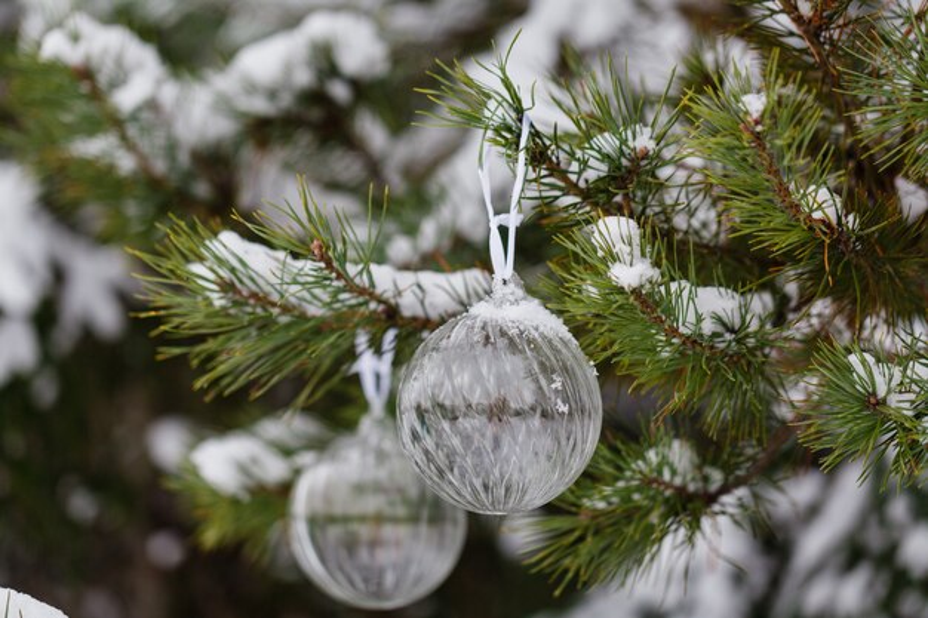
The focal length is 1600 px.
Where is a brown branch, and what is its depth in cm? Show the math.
Position in the image: (323, 323)
Opposite edges: (220, 289), (433, 329)
Span in the image = √((433 - 220)² + (329 - 289)²) = 217 px
True span ≈ 8.9 cm
Depth = focal length · true span / span in the image = 1600 · 8.9 / 217 = 65.6 cm
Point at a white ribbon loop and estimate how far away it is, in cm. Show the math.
Position in the image: (512, 215)
Opposite edges: (498, 276), (524, 113)
Span in the image = √((524 - 498)² + (276 - 113)²) = 165 px
True span ≈ 6.4 cm
Depth = focal length · true span / span in the image = 1600 · 6.4 / 165 = 62.1 cm
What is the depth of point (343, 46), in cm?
96.0
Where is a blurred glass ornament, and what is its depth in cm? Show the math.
Position in the image: (372, 515)
Opposite edges: (360, 354), (387, 606)
Span in the image = √((387 - 360)² + (606 - 354)²) = 253 px
True span ≈ 12.7 cm
Depth = focal length · true span / span in the image = 1600 · 12.7 / 253 = 80.3 cm
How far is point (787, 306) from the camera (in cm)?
65.9
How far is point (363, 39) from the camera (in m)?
0.97
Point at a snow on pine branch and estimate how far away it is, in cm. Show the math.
Position in the image: (328, 285)
Opposite edges: (189, 267), (482, 297)
Span in the image = √((482 - 189)² + (297 - 267)²) = 295 px
True span ≈ 12.1 cm
Depth = focal length · true span / span in the image = 1600 · 12.1 / 295 = 65.6 cm
